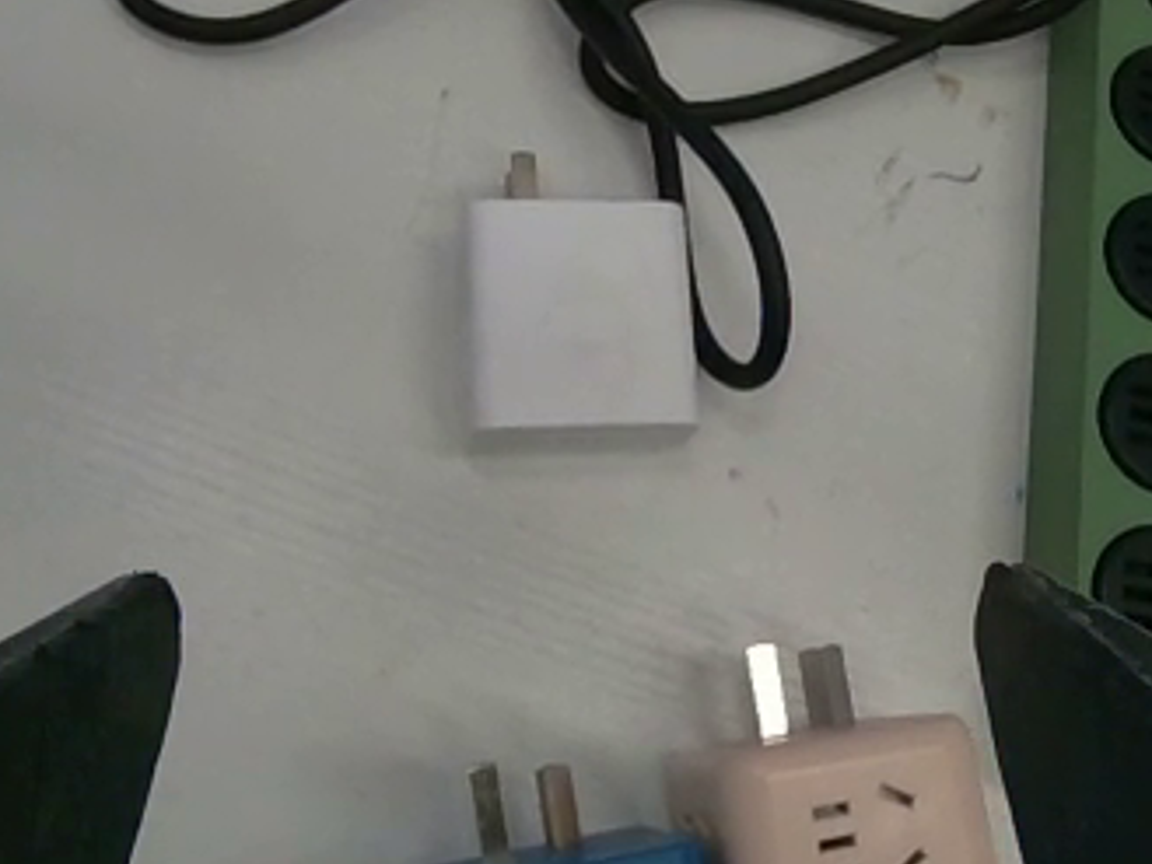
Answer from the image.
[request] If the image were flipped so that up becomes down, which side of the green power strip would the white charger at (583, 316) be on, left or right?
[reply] left
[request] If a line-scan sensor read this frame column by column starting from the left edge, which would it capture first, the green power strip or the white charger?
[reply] the white charger
